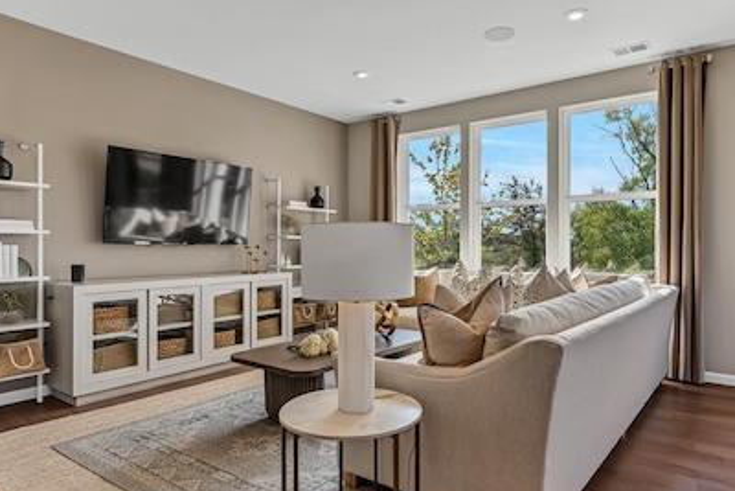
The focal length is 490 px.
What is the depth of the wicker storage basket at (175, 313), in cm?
384.2
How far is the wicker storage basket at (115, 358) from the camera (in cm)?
352.0
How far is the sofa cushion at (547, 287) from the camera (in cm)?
300.2
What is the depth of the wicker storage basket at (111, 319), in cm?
347.1
